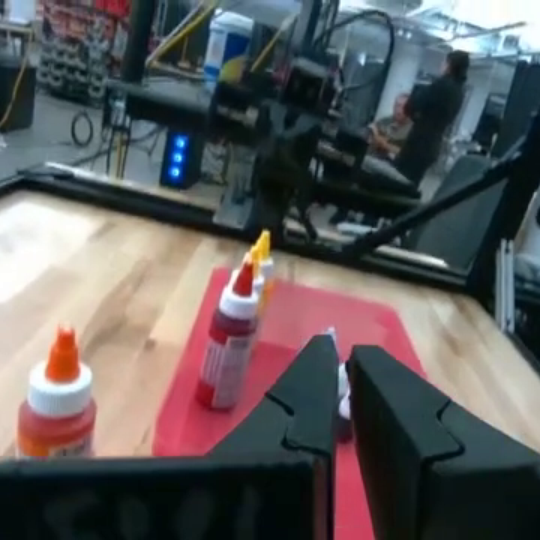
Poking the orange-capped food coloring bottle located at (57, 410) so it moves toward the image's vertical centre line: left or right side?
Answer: Left.
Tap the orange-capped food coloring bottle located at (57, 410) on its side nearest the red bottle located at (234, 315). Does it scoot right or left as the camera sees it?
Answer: Left.
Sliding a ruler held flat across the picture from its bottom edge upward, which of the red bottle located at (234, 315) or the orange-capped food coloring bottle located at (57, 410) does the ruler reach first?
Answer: The orange-capped food coloring bottle.
